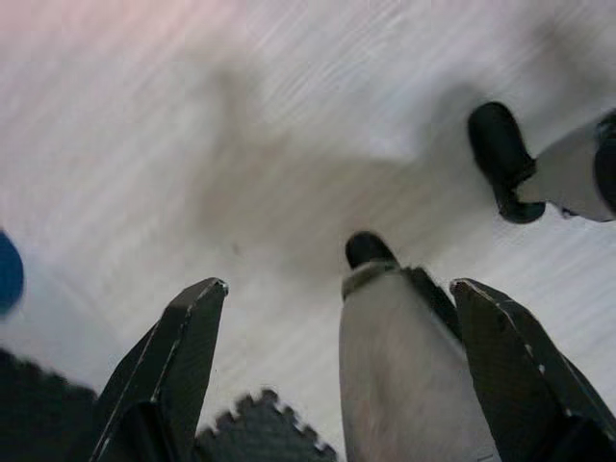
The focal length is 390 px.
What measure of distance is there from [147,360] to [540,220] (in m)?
0.643

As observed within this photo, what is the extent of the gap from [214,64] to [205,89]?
37mm

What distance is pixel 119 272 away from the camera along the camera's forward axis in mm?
627

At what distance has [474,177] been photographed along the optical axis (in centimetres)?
57.8

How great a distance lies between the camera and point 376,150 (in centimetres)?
57.8

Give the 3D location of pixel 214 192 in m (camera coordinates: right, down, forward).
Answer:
(-0.149, -0.057, 0.604)

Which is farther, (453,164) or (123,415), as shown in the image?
(453,164)

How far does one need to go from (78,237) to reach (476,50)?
0.664 m

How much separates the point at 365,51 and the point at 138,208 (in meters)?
0.412

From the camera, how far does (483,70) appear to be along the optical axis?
55.5cm

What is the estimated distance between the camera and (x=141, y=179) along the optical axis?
0.595 meters

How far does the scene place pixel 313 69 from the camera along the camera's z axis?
555mm

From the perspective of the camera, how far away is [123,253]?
0.622 m

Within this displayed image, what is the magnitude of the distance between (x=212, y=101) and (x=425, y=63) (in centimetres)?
31.0

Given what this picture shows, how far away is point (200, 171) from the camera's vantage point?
1.944 ft

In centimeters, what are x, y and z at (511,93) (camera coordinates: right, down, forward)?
(28.8, -19.6, 56.0)

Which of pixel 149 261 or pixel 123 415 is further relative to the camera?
pixel 149 261

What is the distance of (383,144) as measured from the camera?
575 millimetres

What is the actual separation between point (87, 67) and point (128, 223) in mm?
234

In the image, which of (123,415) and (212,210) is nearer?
(123,415)

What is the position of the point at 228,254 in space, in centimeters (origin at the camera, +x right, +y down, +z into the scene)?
(-12.9, 3.8, 61.4)
